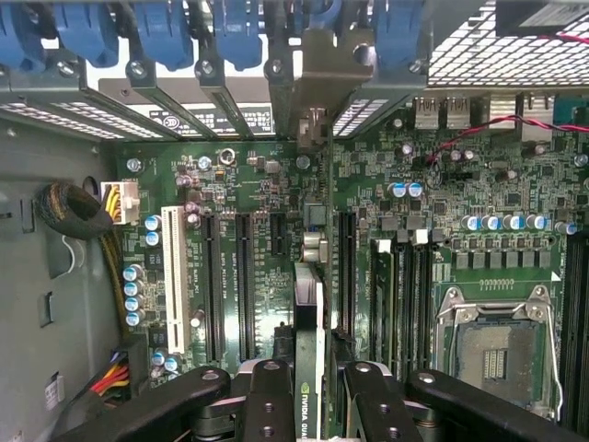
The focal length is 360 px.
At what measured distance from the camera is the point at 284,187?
0.218 metres

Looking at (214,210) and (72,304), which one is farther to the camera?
(214,210)

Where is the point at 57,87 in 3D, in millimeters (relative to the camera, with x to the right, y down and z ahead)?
(-70, -41, 106)

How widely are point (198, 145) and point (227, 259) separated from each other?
0.070 metres

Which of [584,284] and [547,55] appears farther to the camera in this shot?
[584,284]

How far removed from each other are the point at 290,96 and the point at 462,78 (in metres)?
0.092

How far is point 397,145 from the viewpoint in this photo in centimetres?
21.6

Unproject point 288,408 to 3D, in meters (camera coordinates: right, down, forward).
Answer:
(-0.001, 0.043, 0.084)

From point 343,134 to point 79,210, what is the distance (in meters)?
0.138

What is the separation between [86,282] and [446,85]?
0.210 metres

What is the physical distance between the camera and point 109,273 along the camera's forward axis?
0.215 meters

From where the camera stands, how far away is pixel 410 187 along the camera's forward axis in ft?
0.703

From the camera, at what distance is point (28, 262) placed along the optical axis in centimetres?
15.0

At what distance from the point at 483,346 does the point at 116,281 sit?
23.1cm

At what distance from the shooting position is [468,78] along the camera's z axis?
16.4 centimetres

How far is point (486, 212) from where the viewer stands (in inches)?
8.73

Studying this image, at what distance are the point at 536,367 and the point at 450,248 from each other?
0.097 meters

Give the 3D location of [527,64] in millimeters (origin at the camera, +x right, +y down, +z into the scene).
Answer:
(96, -66, 146)

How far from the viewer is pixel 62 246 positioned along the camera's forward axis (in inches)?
6.80

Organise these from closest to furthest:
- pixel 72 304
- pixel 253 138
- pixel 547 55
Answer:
1. pixel 547 55
2. pixel 72 304
3. pixel 253 138

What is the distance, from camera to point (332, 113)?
146 millimetres

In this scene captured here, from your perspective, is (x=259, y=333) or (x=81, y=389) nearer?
(x=81, y=389)

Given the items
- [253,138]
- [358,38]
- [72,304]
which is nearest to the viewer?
[358,38]
